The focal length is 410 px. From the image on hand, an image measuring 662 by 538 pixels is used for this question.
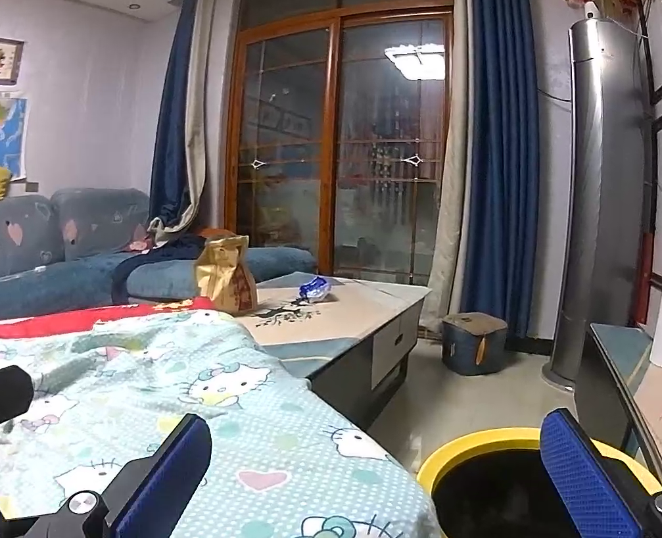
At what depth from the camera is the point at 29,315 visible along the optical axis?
1639 millimetres

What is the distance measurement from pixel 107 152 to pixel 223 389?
346.1 centimetres

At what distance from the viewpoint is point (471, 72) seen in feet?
6.325

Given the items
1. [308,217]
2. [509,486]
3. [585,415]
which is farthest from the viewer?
[308,217]

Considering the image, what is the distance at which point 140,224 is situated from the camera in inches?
120.27

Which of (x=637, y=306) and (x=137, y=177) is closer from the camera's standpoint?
(x=637, y=306)

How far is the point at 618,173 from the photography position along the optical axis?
144.4cm

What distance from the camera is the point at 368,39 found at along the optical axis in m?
2.507

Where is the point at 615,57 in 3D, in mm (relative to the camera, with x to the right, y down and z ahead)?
(1273, -1037, 1348)

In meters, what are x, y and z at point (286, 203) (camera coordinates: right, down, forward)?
(-0.323, -0.478, 2.923)

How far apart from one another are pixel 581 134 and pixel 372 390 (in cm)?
146.8

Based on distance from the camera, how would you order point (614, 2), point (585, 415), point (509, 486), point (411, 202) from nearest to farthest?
point (509, 486)
point (585, 415)
point (614, 2)
point (411, 202)

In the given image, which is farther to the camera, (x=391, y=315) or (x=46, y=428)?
(x=391, y=315)

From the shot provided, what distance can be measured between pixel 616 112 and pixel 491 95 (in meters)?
0.677

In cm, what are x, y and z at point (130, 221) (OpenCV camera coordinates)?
(-162.5, -41.3, 298.8)

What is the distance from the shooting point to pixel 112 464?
268mm

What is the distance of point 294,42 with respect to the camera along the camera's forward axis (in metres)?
2.693

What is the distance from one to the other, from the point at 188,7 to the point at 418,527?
12.090 ft

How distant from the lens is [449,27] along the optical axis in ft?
7.346

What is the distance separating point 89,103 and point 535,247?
3548mm

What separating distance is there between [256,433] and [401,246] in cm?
237.2

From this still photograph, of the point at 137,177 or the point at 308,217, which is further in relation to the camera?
the point at 137,177

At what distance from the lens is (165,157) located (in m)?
2.785
